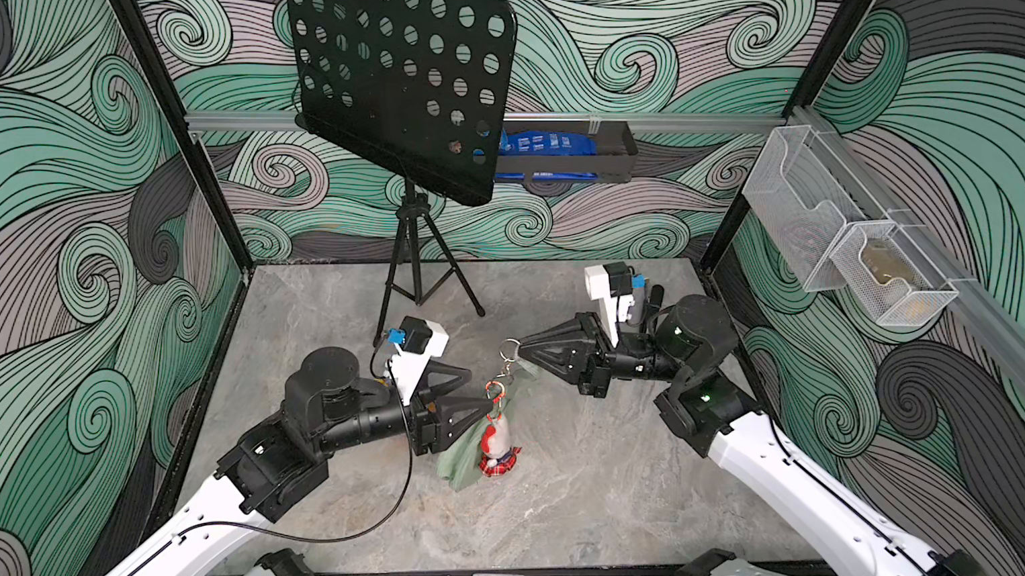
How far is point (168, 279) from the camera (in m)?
0.956
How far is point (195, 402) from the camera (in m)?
1.040
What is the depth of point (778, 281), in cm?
101.9
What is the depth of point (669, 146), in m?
1.025
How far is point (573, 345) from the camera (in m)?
0.569
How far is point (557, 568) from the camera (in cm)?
81.1
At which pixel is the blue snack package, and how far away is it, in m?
(526, 142), 0.938 m
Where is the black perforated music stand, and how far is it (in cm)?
(414, 74), 68.2 cm
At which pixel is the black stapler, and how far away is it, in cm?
(653, 303), 110.3 cm
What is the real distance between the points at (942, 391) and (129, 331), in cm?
125.0
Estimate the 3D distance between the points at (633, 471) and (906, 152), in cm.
65.8
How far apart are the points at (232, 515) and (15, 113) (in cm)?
59.7
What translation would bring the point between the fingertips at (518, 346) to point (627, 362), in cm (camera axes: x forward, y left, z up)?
-3.6, -12.1, -1.5
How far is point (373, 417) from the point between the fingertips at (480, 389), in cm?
14.2
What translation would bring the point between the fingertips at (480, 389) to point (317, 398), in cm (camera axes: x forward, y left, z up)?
-14.4, 16.1, 1.8
